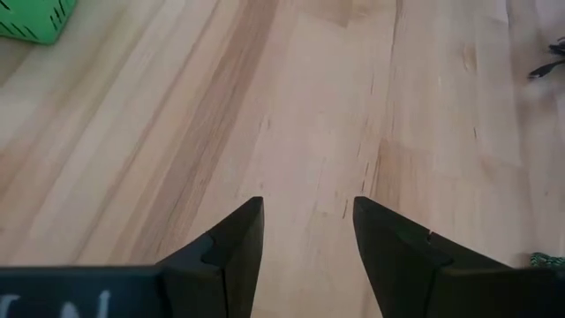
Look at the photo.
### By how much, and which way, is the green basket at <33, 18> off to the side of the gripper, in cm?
For the green basket at <33, 18>: 15.7 cm to the left.

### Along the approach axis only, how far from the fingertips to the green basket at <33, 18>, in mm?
It's 86 mm.

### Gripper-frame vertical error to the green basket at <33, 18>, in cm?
The gripper's vertical error to the green basket at <33, 18>, expressed in its own frame, is 7.7 cm up.

